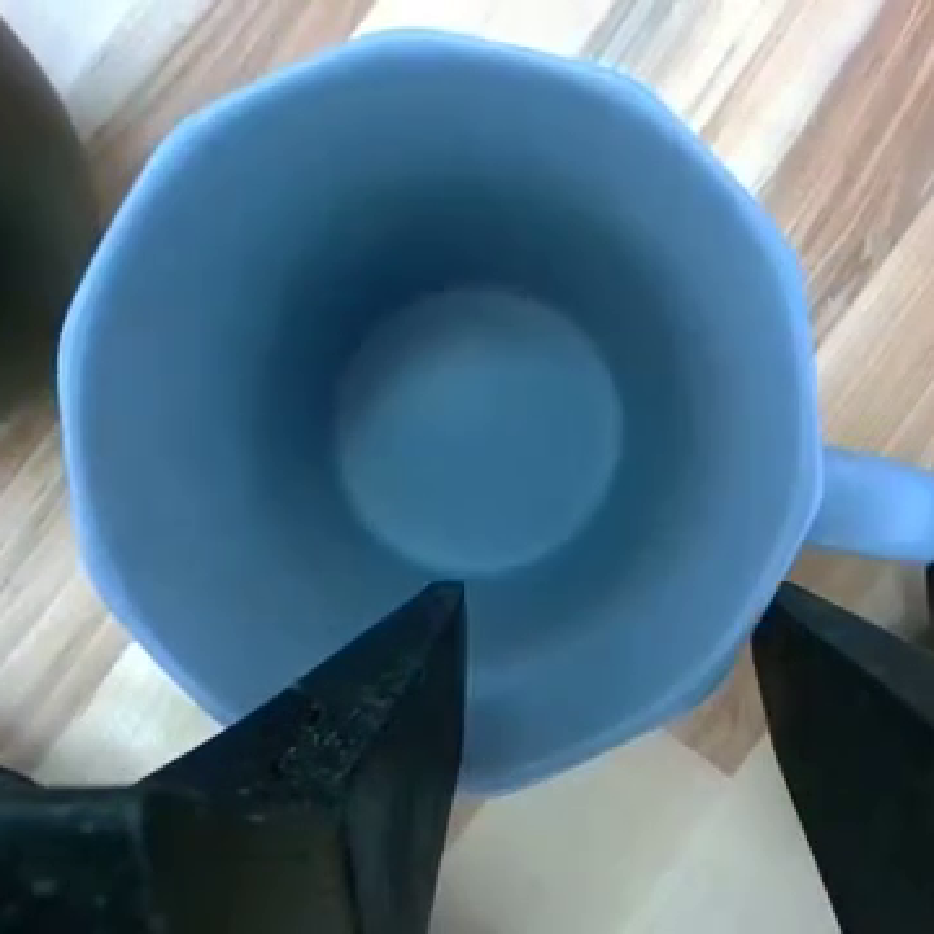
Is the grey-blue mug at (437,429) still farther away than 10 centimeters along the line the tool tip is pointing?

No

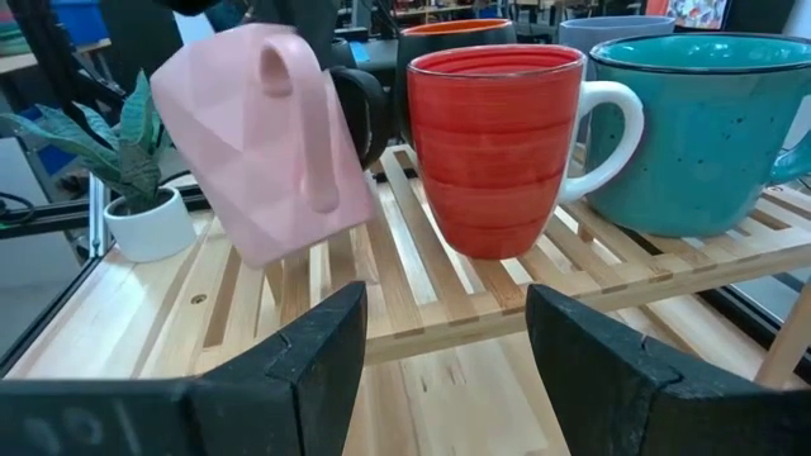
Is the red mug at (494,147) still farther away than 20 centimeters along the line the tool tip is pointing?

No

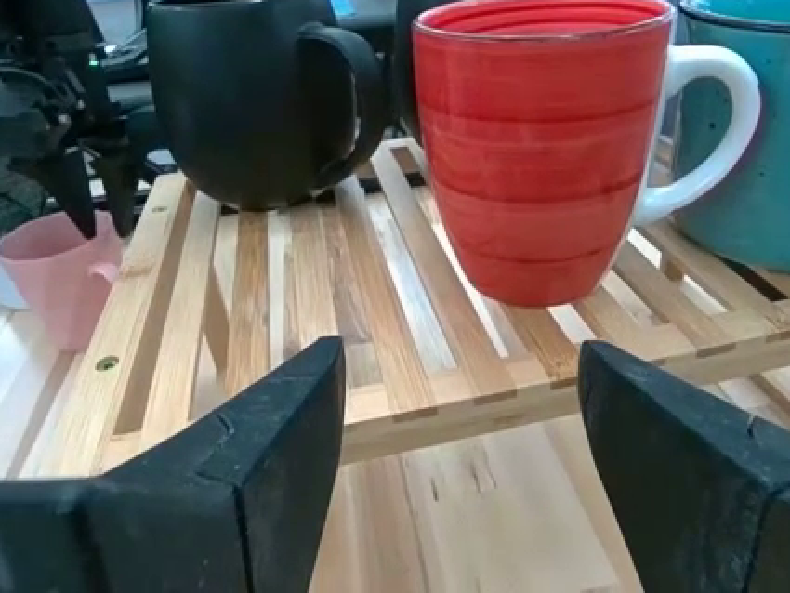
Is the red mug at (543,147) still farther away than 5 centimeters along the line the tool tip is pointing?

Yes

